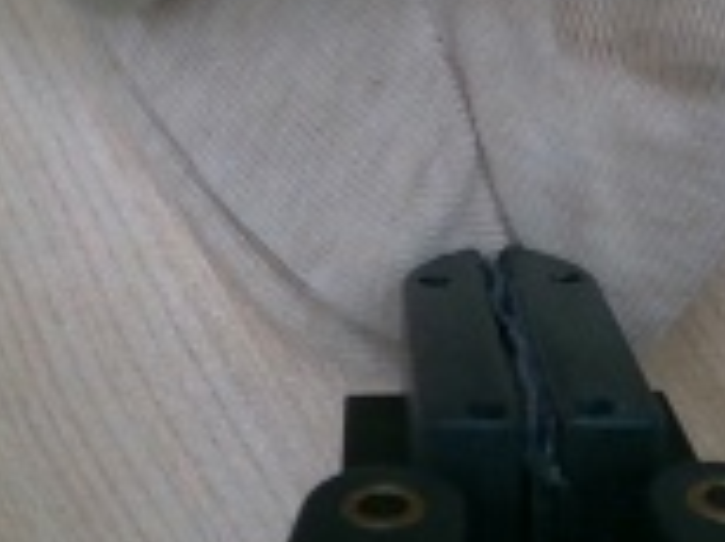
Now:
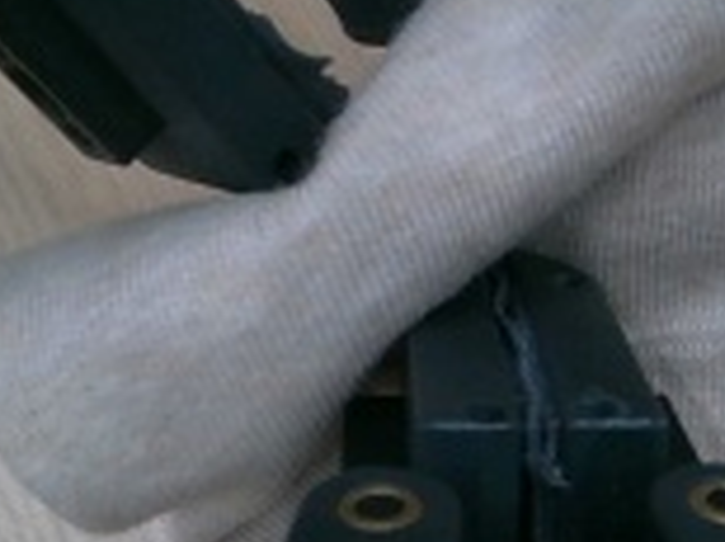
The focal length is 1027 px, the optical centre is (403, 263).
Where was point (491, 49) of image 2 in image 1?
moved
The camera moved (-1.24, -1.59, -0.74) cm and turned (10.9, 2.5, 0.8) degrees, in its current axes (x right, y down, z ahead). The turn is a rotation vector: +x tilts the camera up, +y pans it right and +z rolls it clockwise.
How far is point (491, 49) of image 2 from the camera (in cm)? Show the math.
Same point in image 1: it moved, so can't triangulate
Estimated depth ~ 8.0 cm
